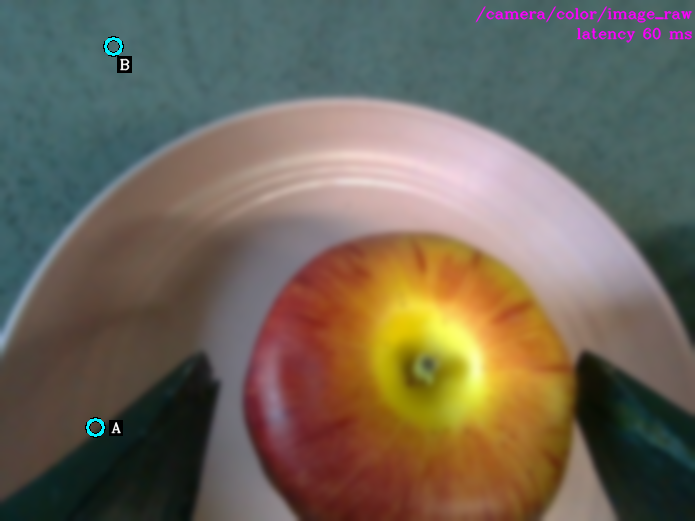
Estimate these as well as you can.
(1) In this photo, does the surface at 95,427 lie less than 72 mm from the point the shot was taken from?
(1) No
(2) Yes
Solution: 1
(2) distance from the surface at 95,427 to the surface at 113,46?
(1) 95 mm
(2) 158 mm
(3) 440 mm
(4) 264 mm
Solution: 2
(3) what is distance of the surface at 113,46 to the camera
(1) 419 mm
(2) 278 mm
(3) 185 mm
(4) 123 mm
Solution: 3
